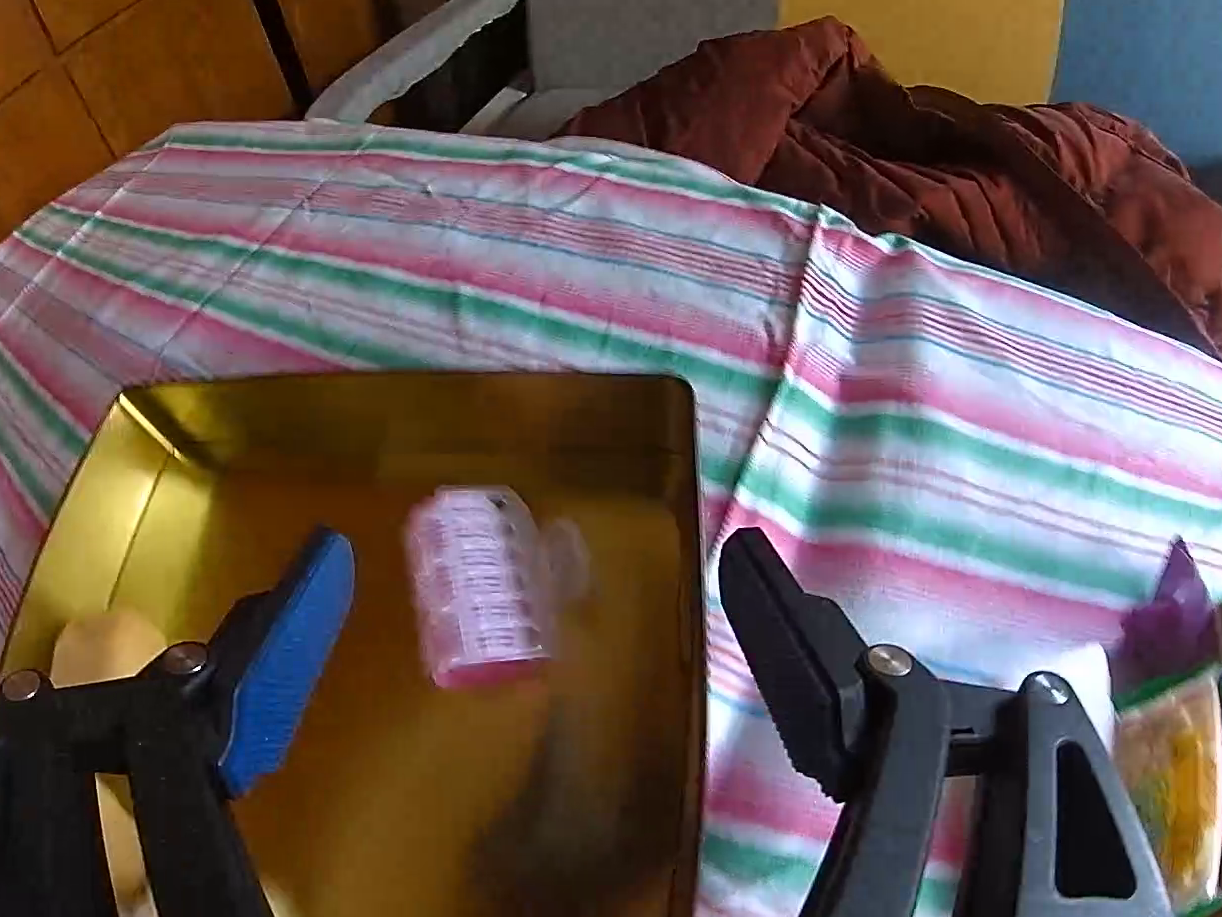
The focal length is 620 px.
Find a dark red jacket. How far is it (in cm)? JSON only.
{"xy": [948, 171], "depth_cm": 33.5}
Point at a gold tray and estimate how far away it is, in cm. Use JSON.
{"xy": [689, 470], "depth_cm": 18.5}
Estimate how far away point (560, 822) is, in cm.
16.1
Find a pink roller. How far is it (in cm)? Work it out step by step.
Pixel: (484, 590)
Edge pixels: (414, 594), (541, 575)
Span in pixels = √((541 - 414)² + (594 - 575)²) = 128 px
True span ≈ 4.2 cm
Depth = focal length × true span / span in pixels = 620 × 4.2 / 128 = 20.3 cm
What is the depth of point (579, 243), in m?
0.334
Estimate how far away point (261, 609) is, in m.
0.086
